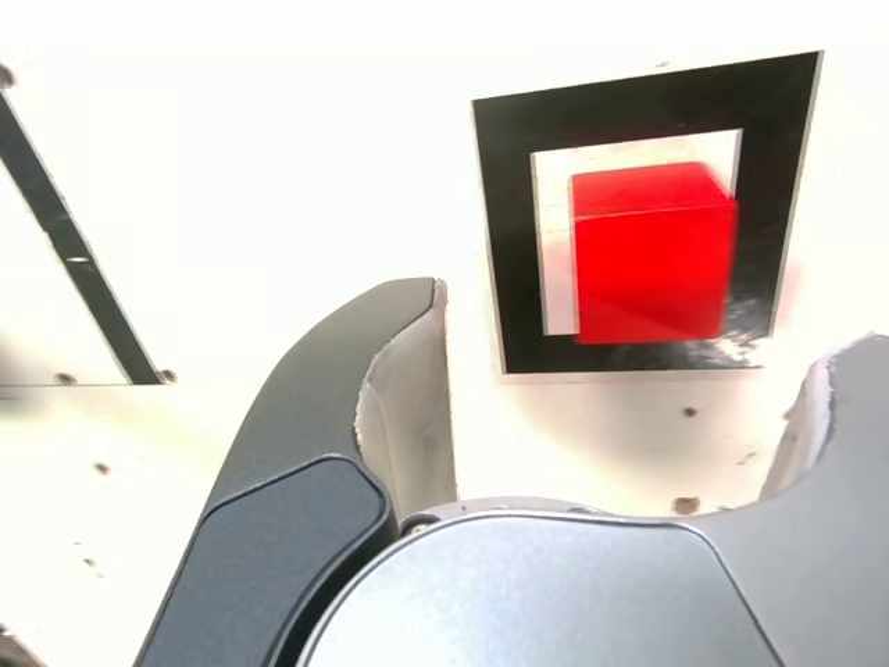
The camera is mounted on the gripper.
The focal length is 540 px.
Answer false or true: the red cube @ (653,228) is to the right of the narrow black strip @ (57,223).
true

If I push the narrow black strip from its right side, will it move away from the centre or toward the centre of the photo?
away from the centre

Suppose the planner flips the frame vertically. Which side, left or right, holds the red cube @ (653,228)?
right

